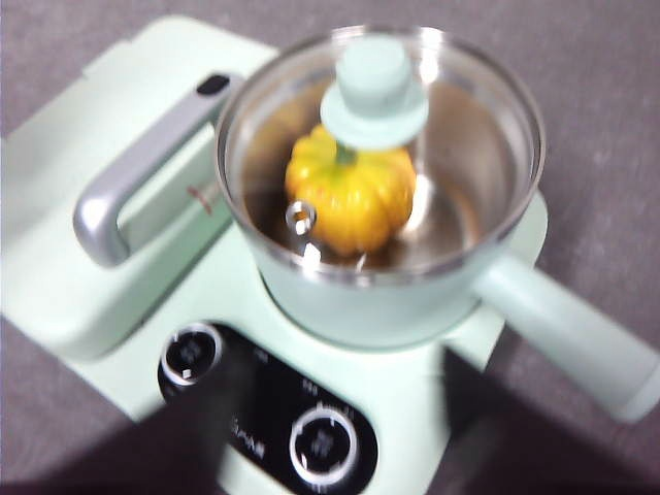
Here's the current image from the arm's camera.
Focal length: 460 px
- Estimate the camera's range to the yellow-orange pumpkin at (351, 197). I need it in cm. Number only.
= 26.2
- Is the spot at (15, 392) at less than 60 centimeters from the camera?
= yep
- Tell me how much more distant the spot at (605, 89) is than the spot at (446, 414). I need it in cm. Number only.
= 32.6
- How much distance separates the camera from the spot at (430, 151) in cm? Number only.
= 29.1
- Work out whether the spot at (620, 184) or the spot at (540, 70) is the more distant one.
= spot at (540, 70)
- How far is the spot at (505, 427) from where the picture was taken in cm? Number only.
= 7.9
